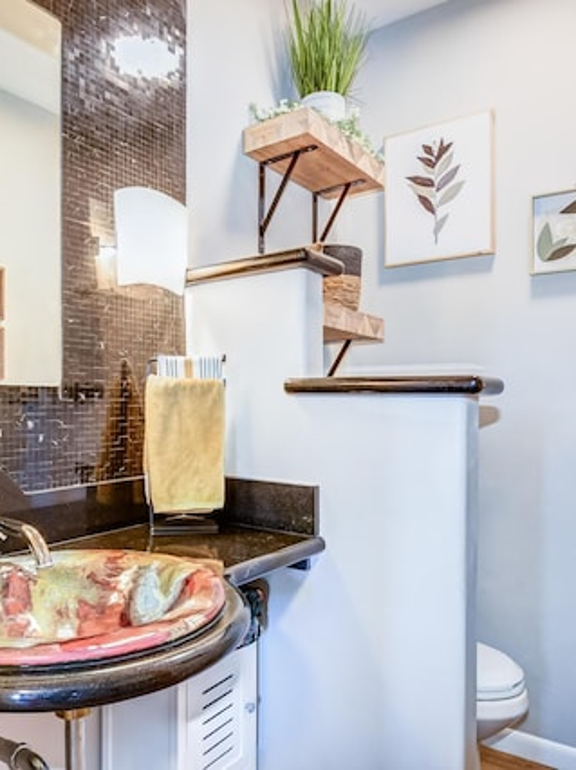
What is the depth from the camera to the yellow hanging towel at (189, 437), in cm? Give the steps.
Edges: (184, 377), (184, 514)
Physical size across the line of sight ≈ 32.3 cm
Apparent size = 514 - 377 = 137 px
Focal length ≈ 570 px
Distance = focal length · physical size / apparent size = 570 · 32.3 / 137 = 134.4 cm
